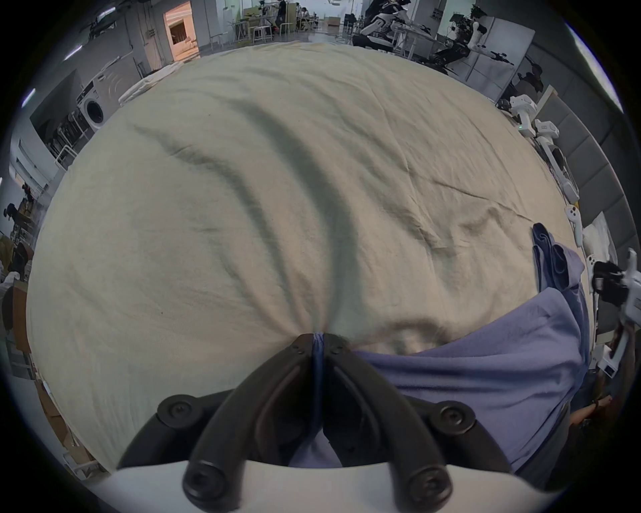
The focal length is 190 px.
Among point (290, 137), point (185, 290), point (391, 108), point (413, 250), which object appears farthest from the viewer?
point (391, 108)

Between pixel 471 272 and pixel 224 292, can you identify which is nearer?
pixel 224 292

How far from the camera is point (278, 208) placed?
0.117 m

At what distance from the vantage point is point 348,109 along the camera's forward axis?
0.166 metres

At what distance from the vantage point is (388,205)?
124 millimetres

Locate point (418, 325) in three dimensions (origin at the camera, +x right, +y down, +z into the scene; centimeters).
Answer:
(6.3, 4.4, 10.7)

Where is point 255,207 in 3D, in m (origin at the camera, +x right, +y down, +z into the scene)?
(-0.043, -0.032, 0.115)

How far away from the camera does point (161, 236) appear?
10.5 cm

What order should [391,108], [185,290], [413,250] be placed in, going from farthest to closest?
[391,108]
[413,250]
[185,290]

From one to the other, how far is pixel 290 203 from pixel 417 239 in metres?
0.089

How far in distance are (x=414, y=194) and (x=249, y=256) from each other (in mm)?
125

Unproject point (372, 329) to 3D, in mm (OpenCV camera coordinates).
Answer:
(30, 43, 103)

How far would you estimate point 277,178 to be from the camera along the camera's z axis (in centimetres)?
12.4

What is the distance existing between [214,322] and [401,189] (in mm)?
157

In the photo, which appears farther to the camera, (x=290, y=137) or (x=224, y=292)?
(x=290, y=137)

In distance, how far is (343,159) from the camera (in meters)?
0.135

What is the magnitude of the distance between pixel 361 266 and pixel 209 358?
10.7 cm

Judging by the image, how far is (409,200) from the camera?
0.417 feet

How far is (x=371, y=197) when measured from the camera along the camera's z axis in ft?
0.408

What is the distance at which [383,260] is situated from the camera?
115mm

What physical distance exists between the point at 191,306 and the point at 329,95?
258mm

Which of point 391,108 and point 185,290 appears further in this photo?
point 391,108

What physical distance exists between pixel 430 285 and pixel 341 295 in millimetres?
62
